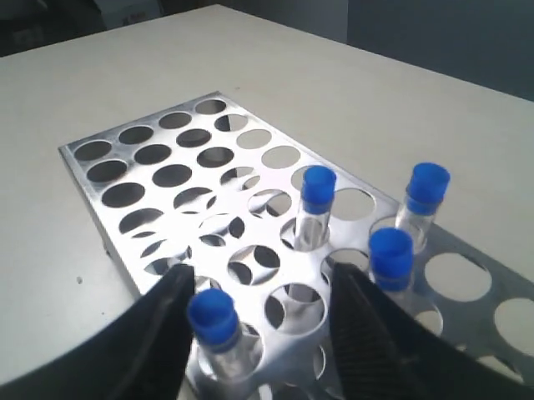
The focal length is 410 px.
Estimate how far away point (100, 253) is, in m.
0.294
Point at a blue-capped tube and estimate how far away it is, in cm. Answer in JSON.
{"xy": [429, 182], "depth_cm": 13.6}
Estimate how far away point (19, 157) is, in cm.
41.3
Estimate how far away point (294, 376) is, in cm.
12.8
